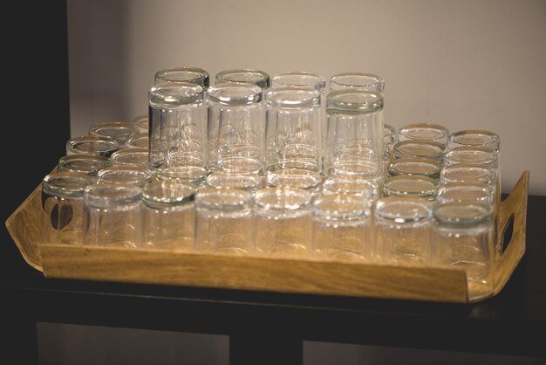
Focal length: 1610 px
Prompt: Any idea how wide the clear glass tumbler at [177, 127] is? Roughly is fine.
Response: 7 cm

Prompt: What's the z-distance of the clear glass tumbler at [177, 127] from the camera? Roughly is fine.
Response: 199 cm

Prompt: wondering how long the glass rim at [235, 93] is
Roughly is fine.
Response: 7 cm

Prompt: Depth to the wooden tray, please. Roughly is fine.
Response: 181 cm

